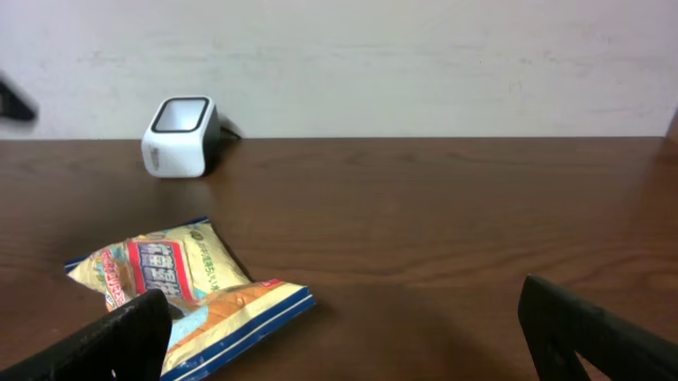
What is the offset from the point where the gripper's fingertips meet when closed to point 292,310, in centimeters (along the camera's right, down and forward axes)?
(-3.1, 5.3, 15.2)

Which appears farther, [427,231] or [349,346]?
[427,231]

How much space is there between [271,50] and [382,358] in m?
0.470

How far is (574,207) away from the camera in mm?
414

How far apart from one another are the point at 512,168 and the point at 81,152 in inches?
27.40

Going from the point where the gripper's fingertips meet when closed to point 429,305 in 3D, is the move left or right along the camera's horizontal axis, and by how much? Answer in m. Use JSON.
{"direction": "right", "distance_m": 0.081}

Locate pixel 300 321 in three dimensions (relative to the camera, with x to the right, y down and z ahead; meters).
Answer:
(-0.029, 0.110, 0.285)

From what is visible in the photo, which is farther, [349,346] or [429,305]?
[429,305]

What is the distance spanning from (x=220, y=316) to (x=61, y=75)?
58.0 centimetres

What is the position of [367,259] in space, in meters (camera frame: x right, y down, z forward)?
(0.031, 0.071, 0.345)

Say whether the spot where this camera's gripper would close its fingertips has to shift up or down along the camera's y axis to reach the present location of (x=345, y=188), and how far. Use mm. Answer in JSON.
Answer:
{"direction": "up", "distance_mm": 35}

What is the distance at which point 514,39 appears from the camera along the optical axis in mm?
528

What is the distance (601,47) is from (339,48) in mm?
409

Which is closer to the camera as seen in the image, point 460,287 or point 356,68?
point 460,287

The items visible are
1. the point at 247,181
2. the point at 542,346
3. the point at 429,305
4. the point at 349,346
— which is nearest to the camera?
the point at 542,346

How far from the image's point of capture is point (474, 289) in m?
0.308

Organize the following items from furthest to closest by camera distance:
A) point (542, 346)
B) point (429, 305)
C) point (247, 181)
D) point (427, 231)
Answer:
point (247, 181), point (427, 231), point (429, 305), point (542, 346)

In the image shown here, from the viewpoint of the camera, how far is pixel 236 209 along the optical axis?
42.6 cm

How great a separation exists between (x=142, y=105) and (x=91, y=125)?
0.363 feet

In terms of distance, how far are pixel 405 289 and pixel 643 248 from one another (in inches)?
10.18

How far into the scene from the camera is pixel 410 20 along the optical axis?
0.518 metres

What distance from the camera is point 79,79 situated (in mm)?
573

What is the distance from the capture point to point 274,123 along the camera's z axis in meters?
0.604

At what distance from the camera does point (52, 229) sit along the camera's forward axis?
400 mm

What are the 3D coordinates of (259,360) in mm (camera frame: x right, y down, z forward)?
(-57, 128, 255)

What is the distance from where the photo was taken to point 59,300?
1.010 feet

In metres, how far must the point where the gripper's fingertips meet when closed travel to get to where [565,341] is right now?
0.055
